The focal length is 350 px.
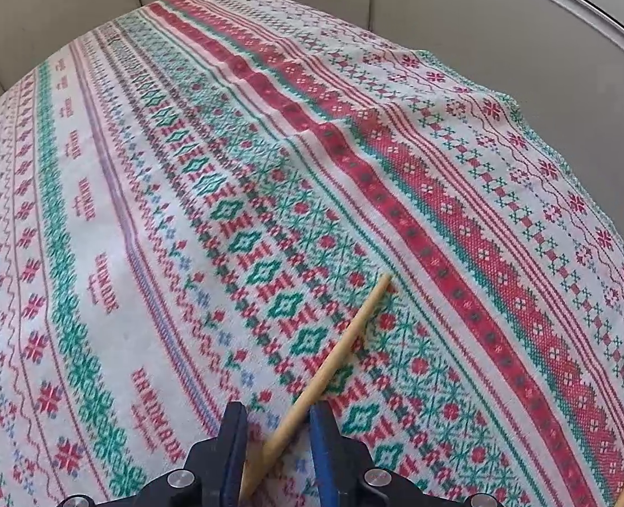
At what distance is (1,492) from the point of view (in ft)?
0.291

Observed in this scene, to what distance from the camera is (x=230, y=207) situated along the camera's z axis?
0.536 feet

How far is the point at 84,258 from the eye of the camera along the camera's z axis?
6.32 inches

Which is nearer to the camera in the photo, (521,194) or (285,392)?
(285,392)

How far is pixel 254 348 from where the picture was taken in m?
0.134

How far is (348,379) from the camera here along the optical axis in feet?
0.422

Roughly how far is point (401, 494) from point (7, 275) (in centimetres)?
23.4

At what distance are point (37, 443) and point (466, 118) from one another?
0.307m

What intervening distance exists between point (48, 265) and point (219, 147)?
0.399ft

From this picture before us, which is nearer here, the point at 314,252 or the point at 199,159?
the point at 314,252

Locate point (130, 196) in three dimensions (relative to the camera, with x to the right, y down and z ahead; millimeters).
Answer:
(-103, -37, 182)

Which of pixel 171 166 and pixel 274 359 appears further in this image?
pixel 171 166

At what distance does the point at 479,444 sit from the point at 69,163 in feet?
0.960

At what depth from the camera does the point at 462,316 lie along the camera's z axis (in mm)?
143

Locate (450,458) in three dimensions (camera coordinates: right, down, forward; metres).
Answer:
(0.056, 0.076, 0.112)

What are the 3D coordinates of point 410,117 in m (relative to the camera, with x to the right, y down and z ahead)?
(0.061, -0.086, 0.202)

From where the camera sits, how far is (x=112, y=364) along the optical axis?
128 millimetres

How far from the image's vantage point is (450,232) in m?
0.164

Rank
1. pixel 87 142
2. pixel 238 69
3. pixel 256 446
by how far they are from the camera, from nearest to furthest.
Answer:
pixel 256 446 → pixel 87 142 → pixel 238 69

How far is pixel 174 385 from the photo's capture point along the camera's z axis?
0.409 feet

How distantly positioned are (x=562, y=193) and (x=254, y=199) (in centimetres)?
19.2

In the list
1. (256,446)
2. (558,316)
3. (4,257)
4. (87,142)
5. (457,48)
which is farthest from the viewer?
(457,48)

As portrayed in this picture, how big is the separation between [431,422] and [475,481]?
32 mm
